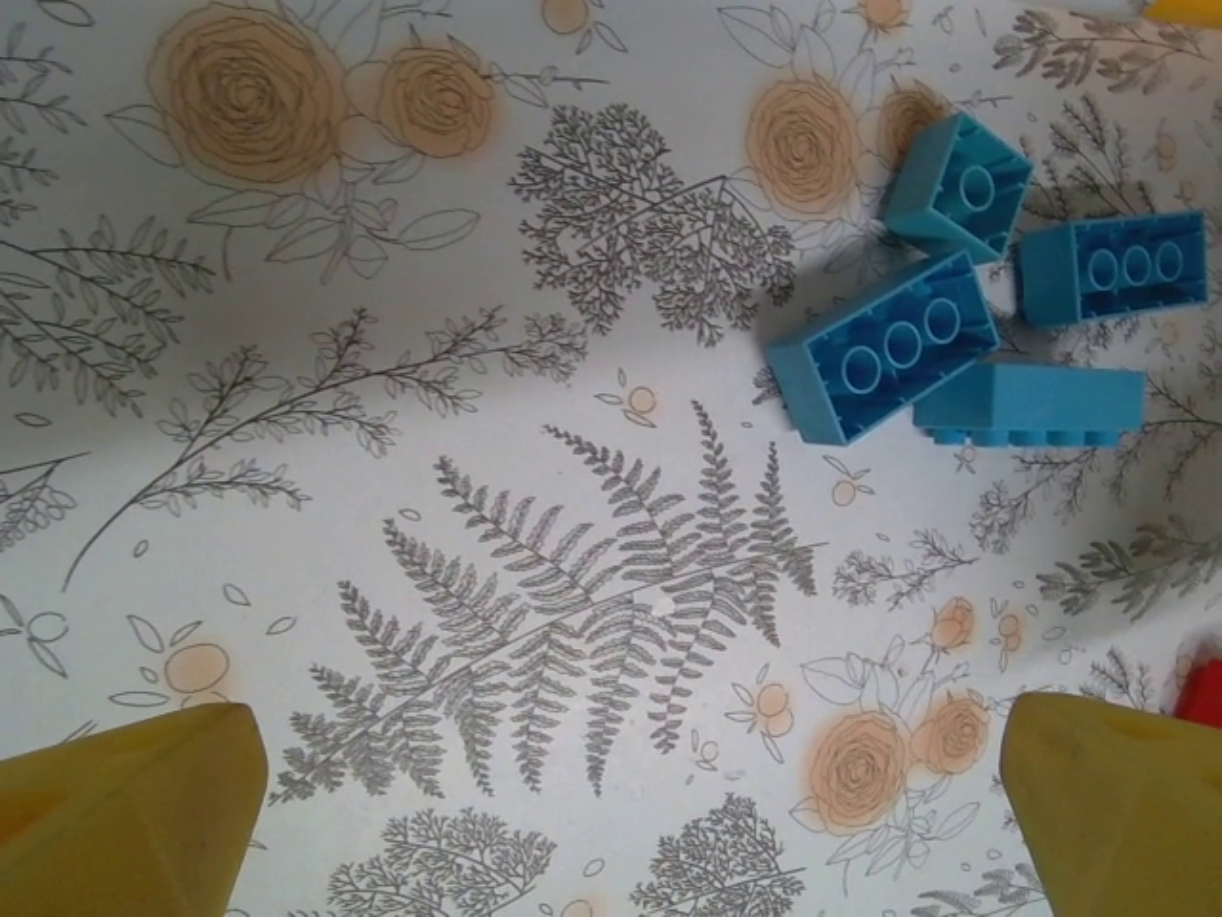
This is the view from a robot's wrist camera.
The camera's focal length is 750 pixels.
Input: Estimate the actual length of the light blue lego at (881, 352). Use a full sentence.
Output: The longest visible dimension of the light blue lego at (881, 352) is 0.067 m.
